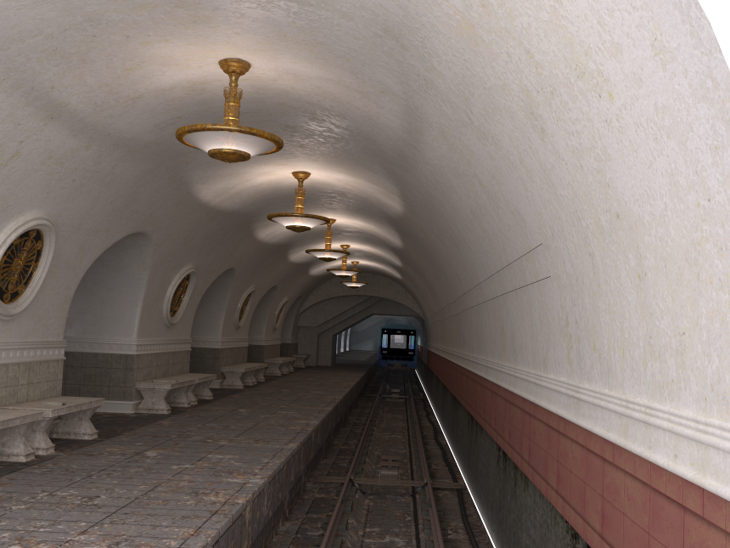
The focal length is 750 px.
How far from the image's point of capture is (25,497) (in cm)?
634

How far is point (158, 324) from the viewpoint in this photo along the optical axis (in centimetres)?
1376

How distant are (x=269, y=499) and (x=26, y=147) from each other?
422 centimetres

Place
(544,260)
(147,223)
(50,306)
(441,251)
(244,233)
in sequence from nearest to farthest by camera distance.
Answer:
1. (544,260)
2. (50,306)
3. (147,223)
4. (441,251)
5. (244,233)

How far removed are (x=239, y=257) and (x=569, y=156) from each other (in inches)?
538

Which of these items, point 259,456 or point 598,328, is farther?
point 259,456

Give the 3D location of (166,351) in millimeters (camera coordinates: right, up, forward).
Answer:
(-3738, -1460, 14299)

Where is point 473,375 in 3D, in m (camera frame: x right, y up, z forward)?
(1.70, -1.60, 11.77)

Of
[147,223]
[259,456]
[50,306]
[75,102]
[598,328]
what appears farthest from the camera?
[147,223]

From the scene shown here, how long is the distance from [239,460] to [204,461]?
1.32ft

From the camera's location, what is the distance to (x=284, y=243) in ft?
62.1

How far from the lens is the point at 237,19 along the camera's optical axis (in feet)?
20.4

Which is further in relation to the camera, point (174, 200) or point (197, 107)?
point (174, 200)

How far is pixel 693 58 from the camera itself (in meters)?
2.39

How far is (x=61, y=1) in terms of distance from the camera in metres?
5.67

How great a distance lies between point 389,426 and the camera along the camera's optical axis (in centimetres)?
2153

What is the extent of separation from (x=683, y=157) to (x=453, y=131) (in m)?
3.58

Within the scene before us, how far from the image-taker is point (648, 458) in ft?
11.0

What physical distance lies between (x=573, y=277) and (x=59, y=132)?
211 inches

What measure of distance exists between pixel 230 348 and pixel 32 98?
13425mm

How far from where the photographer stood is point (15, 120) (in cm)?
687

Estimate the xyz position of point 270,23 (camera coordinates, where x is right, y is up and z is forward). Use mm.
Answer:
(-768, 2036, 6191)

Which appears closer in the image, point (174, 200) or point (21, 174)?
point (21, 174)
